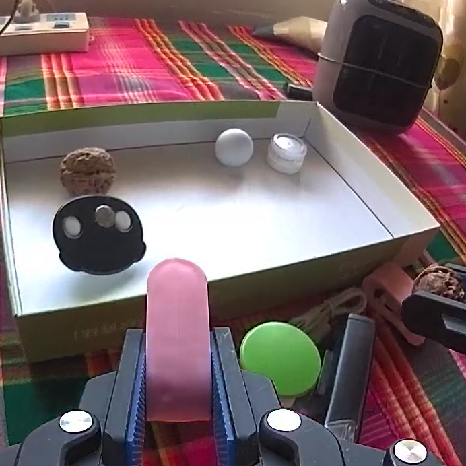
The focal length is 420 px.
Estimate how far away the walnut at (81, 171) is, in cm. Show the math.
Actual span: about 3.1 cm
Edge pixels: (60, 171), (115, 171)
Apparent span = 115 - 60 = 55 px
Distance from the camera = focal length * actual span / apparent span = 420 * 3.1 / 55 = 23.7 cm
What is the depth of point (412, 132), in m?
0.41
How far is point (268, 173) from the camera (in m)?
0.28
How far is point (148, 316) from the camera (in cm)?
11.2
